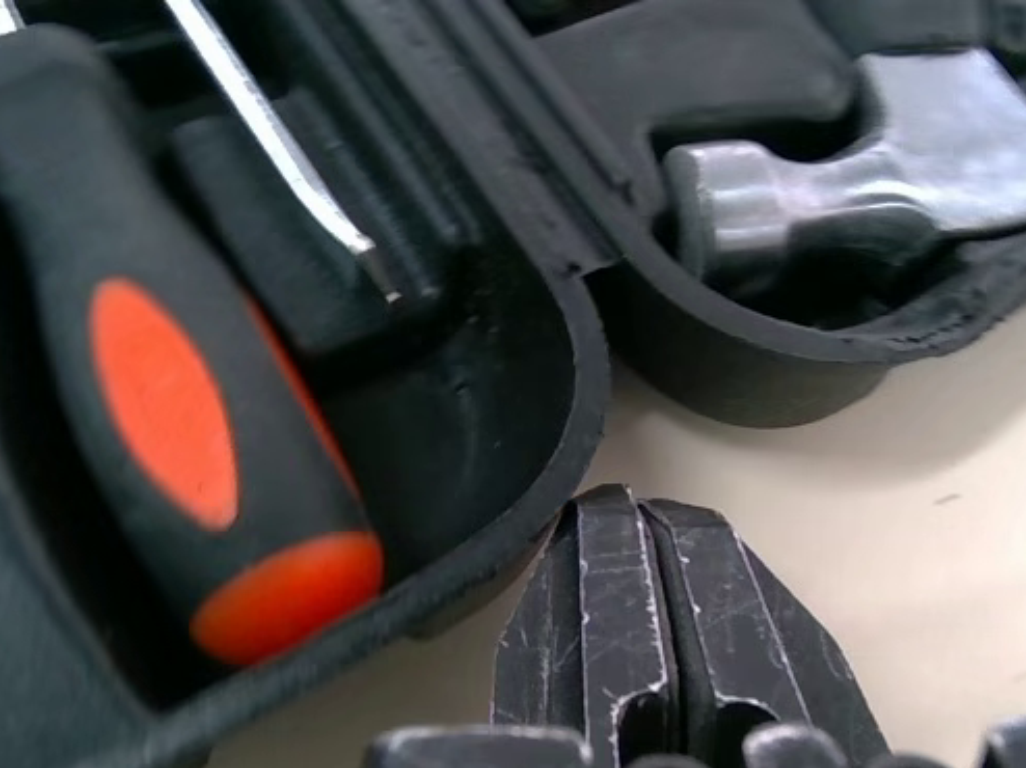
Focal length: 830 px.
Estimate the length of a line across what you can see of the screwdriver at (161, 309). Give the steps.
Real span ≈ 2.3 cm
Opposite edges: (53, 369), (229, 272)
Span in pixels = √((229 − 53)² + (369 − 272)²) = 201 px
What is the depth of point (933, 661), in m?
0.114
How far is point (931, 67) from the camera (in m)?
0.134
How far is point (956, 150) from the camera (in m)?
0.126
